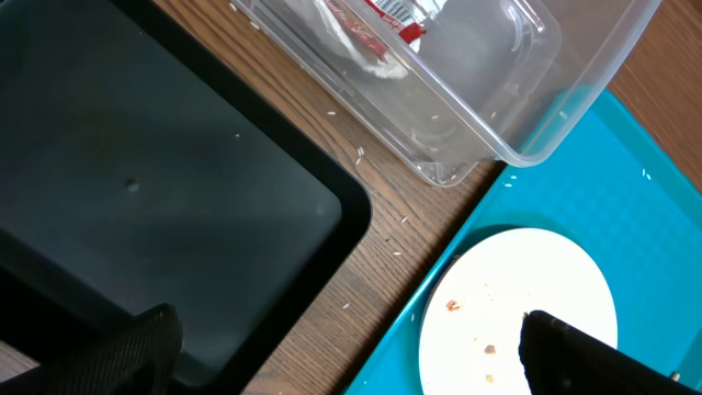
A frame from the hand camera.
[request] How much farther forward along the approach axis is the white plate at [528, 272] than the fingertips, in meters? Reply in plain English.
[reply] Moving straight along its axis, the tool tip reaches the level of the white plate at [528, 272] after 0.171 meters.
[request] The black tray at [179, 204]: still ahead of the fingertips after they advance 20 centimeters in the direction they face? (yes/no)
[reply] No
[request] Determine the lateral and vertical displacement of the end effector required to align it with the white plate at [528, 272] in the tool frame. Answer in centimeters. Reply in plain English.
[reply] The alignment correction needed for the white plate at [528, 272] in the end effector's frame is 14.9 centimeters to the right and 11.6 centimeters down.
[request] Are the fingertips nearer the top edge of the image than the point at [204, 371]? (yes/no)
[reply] Yes.
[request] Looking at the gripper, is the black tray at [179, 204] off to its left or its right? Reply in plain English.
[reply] To center on the black tray at [179, 204], the arm must translate left.
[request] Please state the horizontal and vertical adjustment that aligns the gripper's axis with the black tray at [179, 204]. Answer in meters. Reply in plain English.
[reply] The in-plane displacement from the gripper axis to the black tray at [179, 204] amounts to 0.116 meters to the left and 0.037 meters down.
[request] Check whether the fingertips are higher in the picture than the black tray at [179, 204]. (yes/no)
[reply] No.
